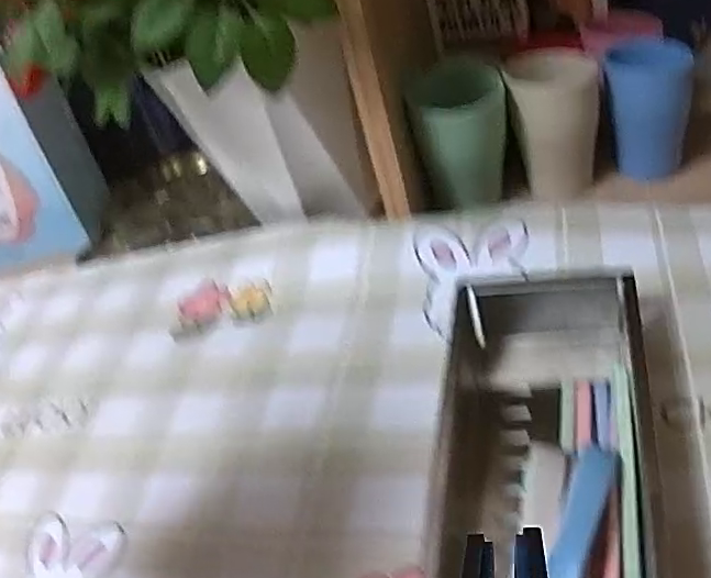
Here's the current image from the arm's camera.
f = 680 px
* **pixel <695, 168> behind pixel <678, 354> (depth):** 6.7 inches
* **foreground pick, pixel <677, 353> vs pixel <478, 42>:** Pixel <677, 353>
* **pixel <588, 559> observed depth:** 9.4 inches
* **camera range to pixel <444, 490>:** 10.7 inches
